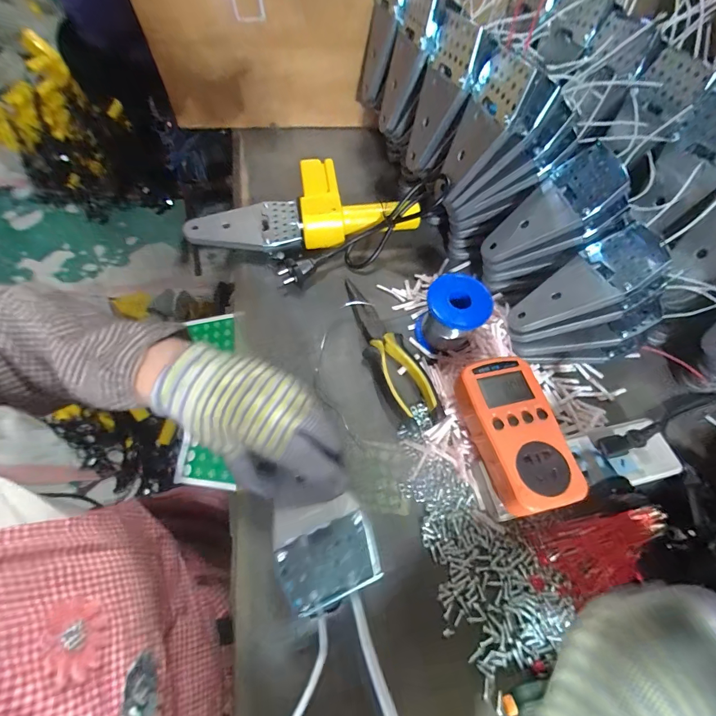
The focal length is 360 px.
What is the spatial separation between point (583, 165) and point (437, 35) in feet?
0.617

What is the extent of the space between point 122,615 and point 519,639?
280mm

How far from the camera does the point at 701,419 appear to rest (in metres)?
0.374

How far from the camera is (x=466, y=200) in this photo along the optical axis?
38.5 centimetres

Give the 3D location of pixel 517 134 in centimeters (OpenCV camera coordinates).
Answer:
(14.0, -19.7, 31.6)

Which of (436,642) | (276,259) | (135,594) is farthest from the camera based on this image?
(276,259)

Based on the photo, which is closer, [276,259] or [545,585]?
[545,585]

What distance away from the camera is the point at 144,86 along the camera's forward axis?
79.8 cm

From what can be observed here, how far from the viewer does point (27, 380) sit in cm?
27.2

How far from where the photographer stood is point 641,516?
286 mm

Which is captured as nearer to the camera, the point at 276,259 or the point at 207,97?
the point at 276,259

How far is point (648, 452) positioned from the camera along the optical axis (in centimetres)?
31.8

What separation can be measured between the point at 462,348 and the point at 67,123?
7.189 ft

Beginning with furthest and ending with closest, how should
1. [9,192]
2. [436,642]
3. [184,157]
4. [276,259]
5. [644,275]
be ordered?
1. [9,192]
2. [184,157]
3. [276,259]
4. [644,275]
5. [436,642]

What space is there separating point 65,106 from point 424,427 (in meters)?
2.352

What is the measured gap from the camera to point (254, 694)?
0.252 meters

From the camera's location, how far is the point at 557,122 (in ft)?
1.054

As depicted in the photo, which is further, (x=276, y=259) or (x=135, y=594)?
(x=276, y=259)

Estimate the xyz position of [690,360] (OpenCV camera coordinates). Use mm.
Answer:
(354, 3, 382)

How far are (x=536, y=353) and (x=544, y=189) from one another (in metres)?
0.164

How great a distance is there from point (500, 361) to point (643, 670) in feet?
0.690

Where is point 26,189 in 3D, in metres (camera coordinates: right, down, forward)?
(-1.478, -0.750, 1.604)

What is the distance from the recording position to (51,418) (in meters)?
1.037
